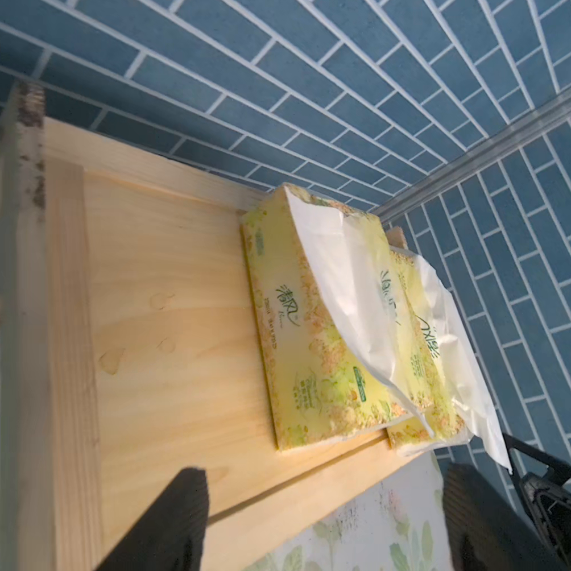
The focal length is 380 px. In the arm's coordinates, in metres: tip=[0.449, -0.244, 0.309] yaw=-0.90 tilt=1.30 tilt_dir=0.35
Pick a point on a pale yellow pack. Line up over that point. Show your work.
Pale yellow pack: pixel (328, 401)
Spot straight below the gripper: (154, 506)
Error right in the image ~ 0.052 m
Error up in the image ~ 0.040 m
Image right, in the arm's axes = (cos(yaw), sin(yaw)) = (cos(-0.90), sin(-0.90)) = (0.622, -0.783)
Image up, in the arm's axes = (-sin(yaw), cos(yaw)) = (0.783, 0.622)
Move = error right * image right + error up * image up = 0.052 * (0.622, -0.783) + 0.040 * (0.783, 0.622) = (0.064, -0.016) m
Goal = tip + move = (0.449, -0.244) + (0.064, -0.016) = (0.513, -0.260) m
Length of the move = sqrt(0.064**2 + (-0.016)**2) = 0.066 m
Lined up before the move (within 0.02 m)? 0.066 >= 0.02, so no
